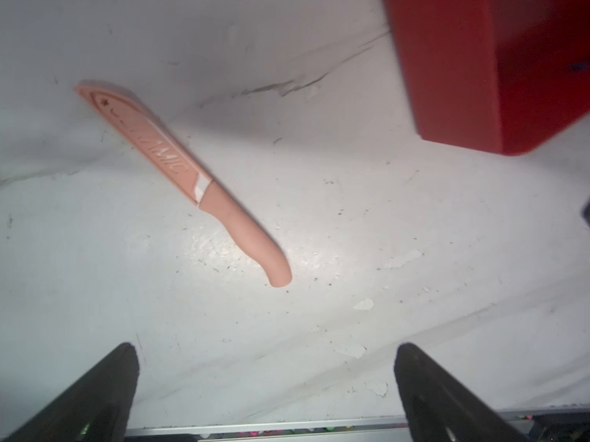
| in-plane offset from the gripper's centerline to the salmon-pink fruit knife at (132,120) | 3.1 inches left and 2.5 inches up |
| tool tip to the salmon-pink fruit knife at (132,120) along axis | 3.7 inches |
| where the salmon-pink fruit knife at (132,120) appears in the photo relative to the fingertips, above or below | above |
